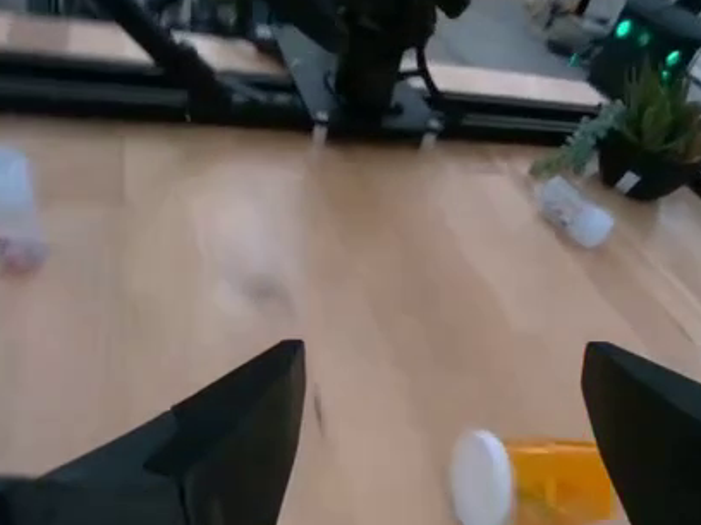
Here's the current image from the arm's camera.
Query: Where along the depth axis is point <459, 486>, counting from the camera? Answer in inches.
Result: Maybe 10.2 in.
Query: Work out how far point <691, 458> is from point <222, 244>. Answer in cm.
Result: Roughly 33.1 cm in a straight line.
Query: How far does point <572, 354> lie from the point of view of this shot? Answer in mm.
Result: I'd estimate 360 mm.
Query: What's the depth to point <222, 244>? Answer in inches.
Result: Estimated at 14.7 in.
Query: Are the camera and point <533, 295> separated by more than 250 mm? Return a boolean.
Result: True
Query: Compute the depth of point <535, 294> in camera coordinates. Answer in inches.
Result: The depth is 15.7 in.
